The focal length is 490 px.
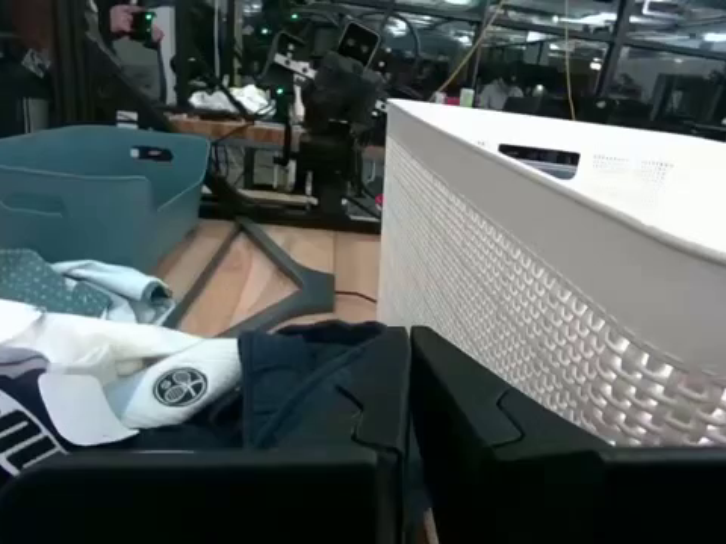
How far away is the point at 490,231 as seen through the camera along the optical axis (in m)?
0.173

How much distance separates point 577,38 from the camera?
4370mm

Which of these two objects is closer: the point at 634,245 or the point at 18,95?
the point at 634,245

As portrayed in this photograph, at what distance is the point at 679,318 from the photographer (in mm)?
91

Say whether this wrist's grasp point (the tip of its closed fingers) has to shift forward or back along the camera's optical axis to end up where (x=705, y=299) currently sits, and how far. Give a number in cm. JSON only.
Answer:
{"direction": "back", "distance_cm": 2.3}

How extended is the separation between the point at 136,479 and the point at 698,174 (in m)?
0.509

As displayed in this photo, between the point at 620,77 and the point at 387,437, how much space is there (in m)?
5.258

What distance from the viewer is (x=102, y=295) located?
16.56 inches

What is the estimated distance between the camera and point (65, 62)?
65.5 cm

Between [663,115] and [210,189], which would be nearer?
[210,189]

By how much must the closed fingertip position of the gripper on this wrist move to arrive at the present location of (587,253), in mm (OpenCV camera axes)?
(40, -22, 6)

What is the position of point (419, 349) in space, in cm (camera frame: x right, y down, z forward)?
(1.0, 1.4, 9.0)

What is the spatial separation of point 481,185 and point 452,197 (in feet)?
0.112

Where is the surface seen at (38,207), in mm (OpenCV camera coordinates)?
(-300, -59, 456)

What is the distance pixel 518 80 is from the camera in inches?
177.49

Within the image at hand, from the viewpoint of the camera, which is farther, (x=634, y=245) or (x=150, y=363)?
(x=150, y=363)

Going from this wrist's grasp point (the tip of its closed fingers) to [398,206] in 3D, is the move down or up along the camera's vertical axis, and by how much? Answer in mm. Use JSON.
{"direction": "up", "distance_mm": 62}

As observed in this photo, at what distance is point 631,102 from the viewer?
443.8cm

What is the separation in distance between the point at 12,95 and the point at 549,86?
455.3 cm

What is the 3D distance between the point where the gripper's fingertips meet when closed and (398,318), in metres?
0.225

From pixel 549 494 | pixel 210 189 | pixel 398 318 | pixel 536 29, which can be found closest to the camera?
pixel 549 494

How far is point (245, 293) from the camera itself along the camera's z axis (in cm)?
53.0

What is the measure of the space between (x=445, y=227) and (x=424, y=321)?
0.064m

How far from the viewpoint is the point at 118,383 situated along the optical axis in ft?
1.050

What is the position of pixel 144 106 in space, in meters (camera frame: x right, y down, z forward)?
(-0.315, -0.239, 0.709)

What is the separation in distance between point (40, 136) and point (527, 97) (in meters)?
4.630

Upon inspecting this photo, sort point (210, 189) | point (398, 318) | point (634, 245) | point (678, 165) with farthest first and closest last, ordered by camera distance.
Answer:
point (210, 189) → point (678, 165) → point (398, 318) → point (634, 245)
